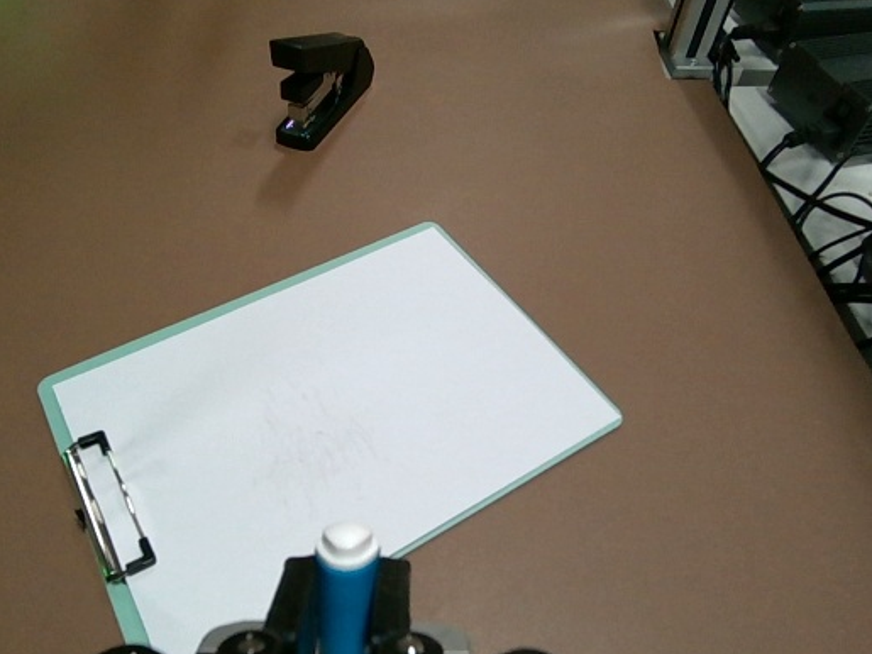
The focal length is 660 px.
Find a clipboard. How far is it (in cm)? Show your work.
Location: (380, 390)
Edges: (89, 532), (528, 318)
Span in the image = √((528 - 89)² + (532 - 318)²) = 488 px
Physical span ≈ 30.6 cm
Depth = focal length × physical span / span in the image = 660 × 30.6 / 488 = 41.4 cm
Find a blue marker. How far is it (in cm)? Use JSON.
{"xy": [346, 551], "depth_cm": 13.8}
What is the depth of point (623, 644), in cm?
32.9
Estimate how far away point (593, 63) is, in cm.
68.4
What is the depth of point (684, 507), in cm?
37.6
